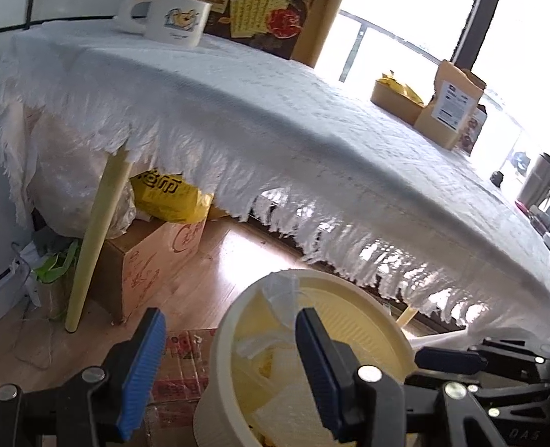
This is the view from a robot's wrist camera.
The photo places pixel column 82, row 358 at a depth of 63 cm.
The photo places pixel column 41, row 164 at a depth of 46 cm.
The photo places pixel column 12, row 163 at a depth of 38 cm.
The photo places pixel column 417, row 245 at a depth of 29 cm.
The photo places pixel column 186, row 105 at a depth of 28 cm.
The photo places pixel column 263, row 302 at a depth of 29 cm.
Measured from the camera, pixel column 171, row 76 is 27 cm away.
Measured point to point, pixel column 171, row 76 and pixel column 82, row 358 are 73 cm apart.
